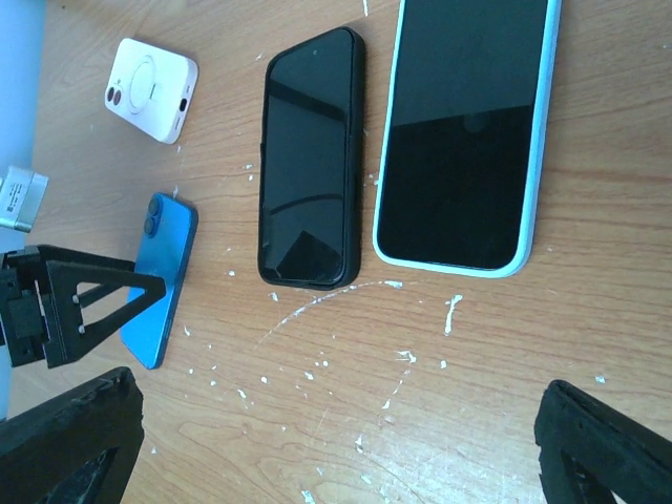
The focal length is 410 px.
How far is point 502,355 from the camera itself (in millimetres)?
180

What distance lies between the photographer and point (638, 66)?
156 millimetres

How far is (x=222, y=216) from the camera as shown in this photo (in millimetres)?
313

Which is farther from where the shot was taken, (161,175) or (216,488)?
(161,175)

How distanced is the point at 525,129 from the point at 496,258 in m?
0.06

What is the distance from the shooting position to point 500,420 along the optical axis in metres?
0.18

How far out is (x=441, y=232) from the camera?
0.19 metres

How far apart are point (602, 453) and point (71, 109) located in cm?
64.4

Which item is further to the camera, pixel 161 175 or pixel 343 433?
pixel 161 175

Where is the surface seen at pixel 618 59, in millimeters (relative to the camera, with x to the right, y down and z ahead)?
(112, -75, 160)

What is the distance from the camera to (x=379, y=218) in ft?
0.69

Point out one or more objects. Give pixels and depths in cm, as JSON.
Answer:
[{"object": "pale pink-white phone case", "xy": [152, 76], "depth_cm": 37.3}]

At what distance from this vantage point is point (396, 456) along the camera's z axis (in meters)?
0.21

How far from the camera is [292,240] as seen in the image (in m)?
0.25

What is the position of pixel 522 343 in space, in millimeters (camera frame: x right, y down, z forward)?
(80, 40, 175)

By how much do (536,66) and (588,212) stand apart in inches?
2.50

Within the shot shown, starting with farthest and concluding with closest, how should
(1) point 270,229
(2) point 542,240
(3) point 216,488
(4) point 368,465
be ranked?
1. (3) point 216,488
2. (1) point 270,229
3. (4) point 368,465
4. (2) point 542,240

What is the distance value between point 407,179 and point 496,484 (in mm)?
144
